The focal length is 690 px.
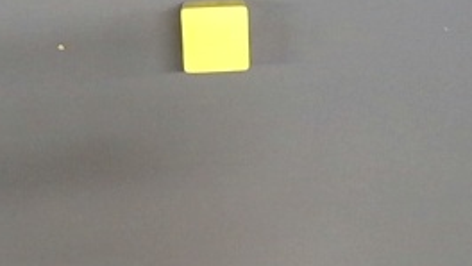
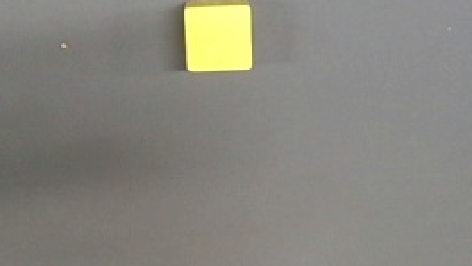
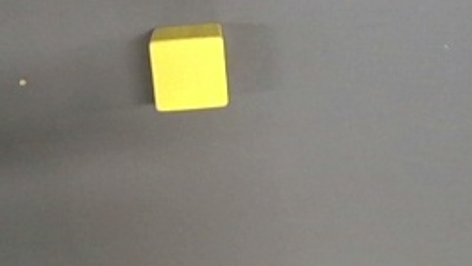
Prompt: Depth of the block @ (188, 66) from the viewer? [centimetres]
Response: 46.4

